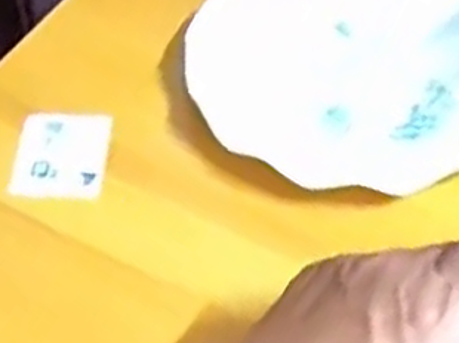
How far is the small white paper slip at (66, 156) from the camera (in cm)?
56.3
